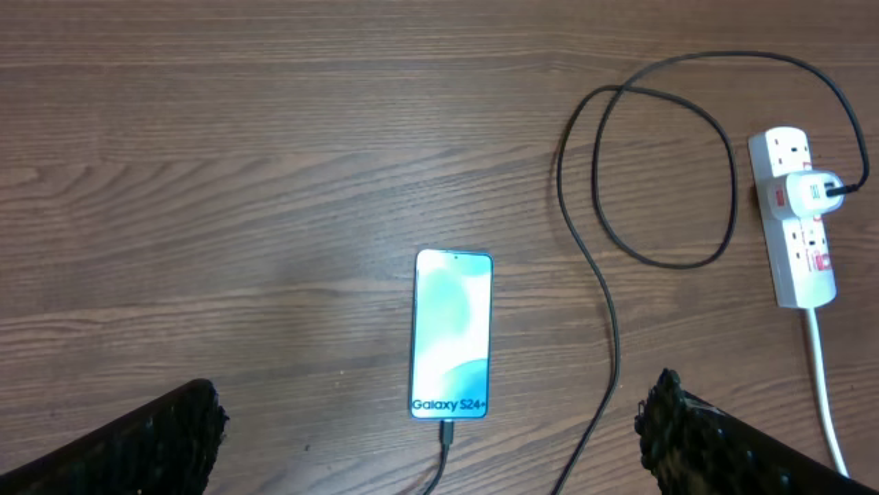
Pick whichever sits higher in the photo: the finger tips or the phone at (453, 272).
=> The phone at (453, 272)
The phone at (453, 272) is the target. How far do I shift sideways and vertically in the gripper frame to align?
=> 1.3 cm to the right, 14.0 cm down
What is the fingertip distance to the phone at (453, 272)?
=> Roughly 33.7 cm
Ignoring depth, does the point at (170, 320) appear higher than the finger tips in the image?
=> Yes
